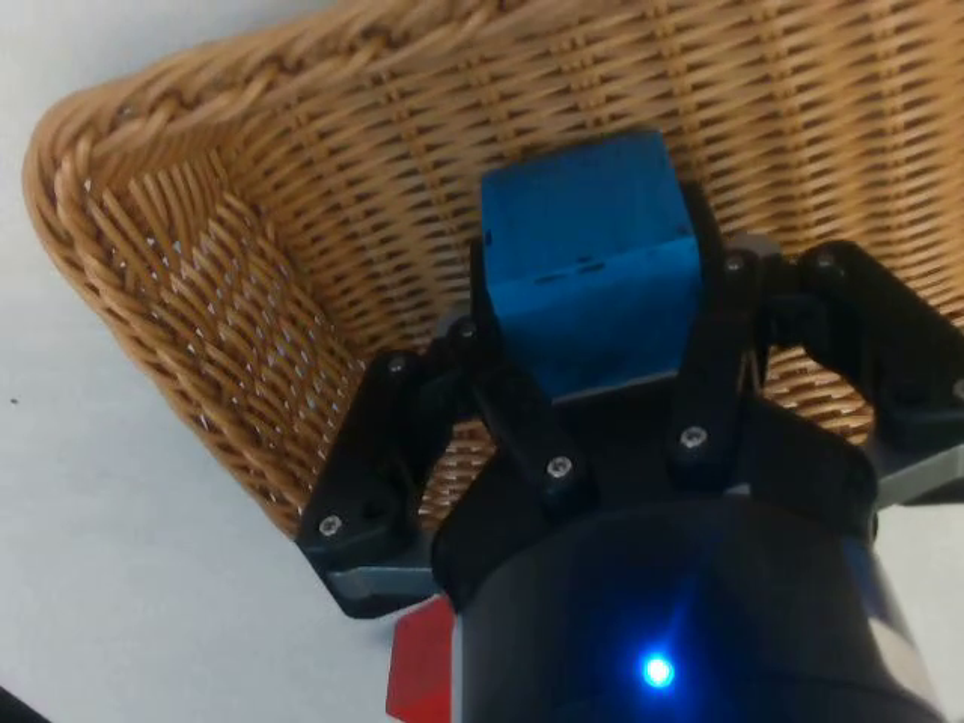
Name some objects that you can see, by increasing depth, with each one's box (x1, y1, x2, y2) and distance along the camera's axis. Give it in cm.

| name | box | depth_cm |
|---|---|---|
| brown wicker basket | [24, 0, 964, 532] | 27.4 |
| red block | [386, 596, 455, 723] | 42.4 |

